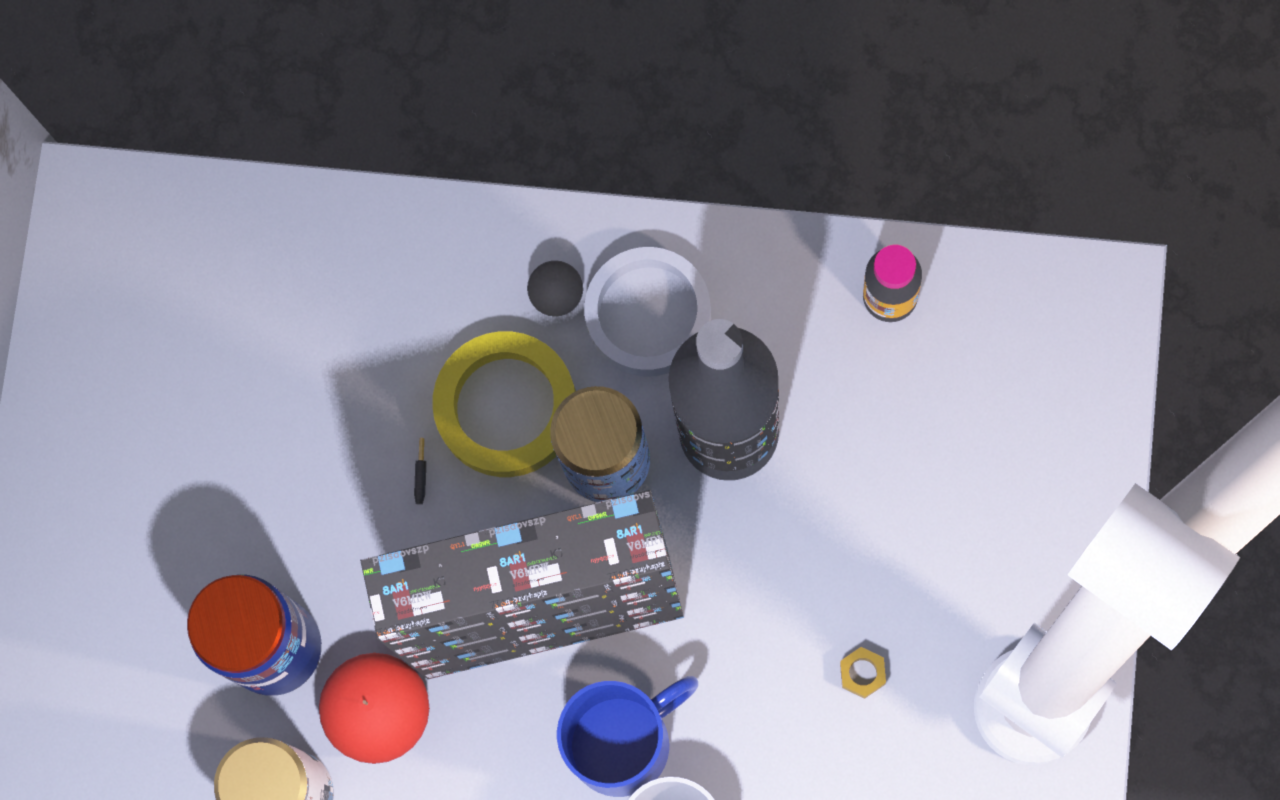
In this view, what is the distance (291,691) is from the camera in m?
2.011

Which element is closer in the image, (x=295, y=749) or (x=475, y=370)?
(x=295, y=749)

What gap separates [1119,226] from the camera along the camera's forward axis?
108.91 inches

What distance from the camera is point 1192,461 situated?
8.898ft

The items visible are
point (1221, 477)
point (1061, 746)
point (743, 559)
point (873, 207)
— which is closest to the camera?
point (1221, 477)

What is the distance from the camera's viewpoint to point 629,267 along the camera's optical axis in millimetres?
2059

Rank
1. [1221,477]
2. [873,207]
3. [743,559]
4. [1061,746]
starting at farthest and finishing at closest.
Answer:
[873,207], [743,559], [1061,746], [1221,477]

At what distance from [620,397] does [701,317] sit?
139mm

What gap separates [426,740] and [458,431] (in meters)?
0.232

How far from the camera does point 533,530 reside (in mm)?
1770

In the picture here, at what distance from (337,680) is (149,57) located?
111.2cm

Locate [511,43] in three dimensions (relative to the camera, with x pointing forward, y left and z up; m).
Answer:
(2.842, 0.136, 0.376)

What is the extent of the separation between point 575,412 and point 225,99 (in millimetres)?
1053

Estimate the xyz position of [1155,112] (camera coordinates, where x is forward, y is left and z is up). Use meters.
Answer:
(2.789, -0.534, 0.298)

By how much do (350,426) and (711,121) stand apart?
869 millimetres

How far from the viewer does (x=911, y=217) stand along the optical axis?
2.780 m

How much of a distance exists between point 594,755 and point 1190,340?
39.64 inches

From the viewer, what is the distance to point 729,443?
1.889m

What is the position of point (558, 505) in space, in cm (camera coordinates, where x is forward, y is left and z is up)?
(203.6, 6.2, -8.0)

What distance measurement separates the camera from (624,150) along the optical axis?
2.811m

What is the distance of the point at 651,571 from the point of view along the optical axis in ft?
5.775

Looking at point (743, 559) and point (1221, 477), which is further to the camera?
point (743, 559)
